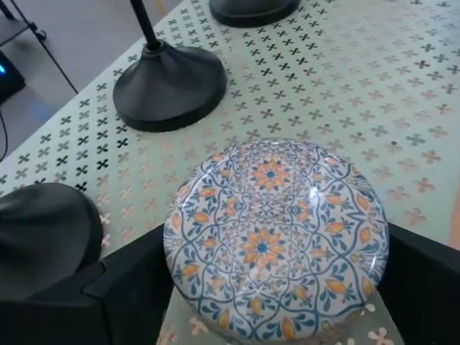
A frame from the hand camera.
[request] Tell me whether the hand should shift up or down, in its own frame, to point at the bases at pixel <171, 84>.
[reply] up
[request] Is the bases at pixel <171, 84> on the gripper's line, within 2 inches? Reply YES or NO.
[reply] NO
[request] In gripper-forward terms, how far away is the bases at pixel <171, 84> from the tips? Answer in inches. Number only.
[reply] 2.9
